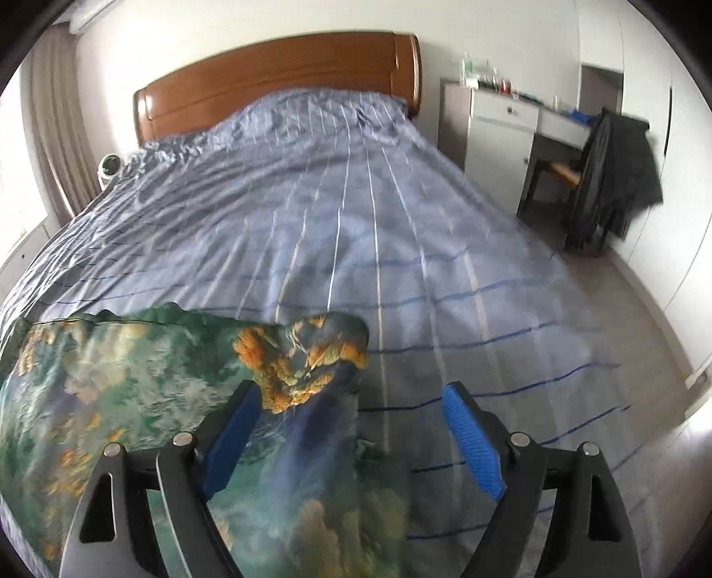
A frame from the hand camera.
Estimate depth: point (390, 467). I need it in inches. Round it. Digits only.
5

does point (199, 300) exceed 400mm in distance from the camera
no

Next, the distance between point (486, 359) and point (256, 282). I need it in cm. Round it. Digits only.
24

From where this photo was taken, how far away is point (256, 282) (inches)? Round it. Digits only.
11

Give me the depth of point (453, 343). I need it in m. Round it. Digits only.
0.21

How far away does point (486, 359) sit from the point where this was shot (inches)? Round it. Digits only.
8

